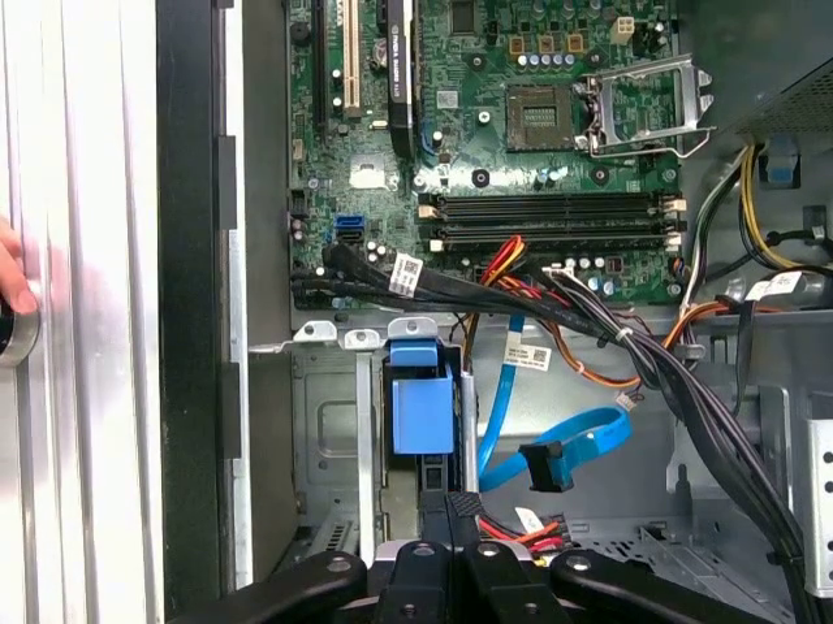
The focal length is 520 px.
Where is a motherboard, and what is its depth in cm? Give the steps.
Position in the image: (458, 124)
Endpoints: (292, 152), (677, 152)
Span in the image = 677 - 292 = 385 px
Physical span ≈ 24.1 cm
Distance from the camera = focal length * physical span / span in the image = 520 * 24.1 / 385 = 32.6 cm
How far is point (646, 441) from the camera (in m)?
0.336
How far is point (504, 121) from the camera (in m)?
0.326
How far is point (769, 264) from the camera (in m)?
0.294
